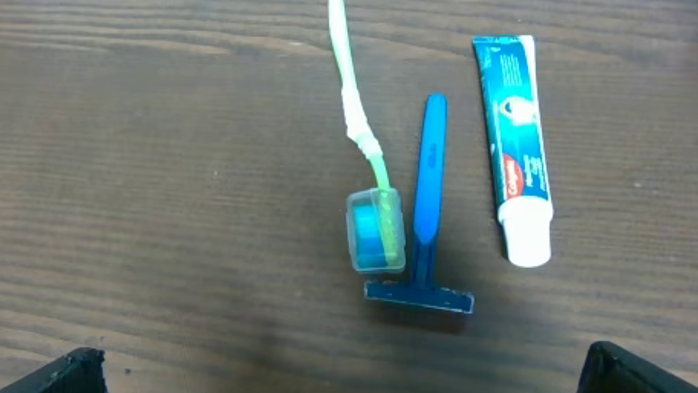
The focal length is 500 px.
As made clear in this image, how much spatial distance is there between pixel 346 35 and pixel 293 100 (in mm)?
58

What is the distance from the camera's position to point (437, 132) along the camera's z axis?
0.794ft

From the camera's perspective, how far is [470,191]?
0.232 meters

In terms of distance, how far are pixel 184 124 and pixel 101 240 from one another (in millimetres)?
74

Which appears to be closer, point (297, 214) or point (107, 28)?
point (297, 214)

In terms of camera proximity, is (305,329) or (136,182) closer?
(305,329)

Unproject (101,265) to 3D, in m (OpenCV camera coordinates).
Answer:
(-0.110, 0.031, 0.216)

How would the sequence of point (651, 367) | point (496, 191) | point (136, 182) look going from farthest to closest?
point (136, 182) > point (496, 191) > point (651, 367)

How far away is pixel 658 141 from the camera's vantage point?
245 mm

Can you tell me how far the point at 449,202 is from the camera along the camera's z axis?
0.751 ft

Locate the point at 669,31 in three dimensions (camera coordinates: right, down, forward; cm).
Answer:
(18.3, -9.4, 28.8)

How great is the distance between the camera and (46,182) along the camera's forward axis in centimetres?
24.1

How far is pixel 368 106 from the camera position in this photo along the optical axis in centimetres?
26.2

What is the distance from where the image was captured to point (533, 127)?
22.7 centimetres

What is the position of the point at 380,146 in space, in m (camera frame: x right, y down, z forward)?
(0.015, -0.025, 0.248)

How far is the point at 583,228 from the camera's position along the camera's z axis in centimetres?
22.0

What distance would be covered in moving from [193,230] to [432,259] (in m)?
0.107

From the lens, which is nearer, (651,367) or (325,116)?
(651,367)

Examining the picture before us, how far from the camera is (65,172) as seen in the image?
0.245 metres

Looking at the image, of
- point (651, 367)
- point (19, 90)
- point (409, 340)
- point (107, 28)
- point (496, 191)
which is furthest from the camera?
point (107, 28)

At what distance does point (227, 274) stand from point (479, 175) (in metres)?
0.125

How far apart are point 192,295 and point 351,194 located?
81 millimetres

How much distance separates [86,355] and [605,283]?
7.58 inches
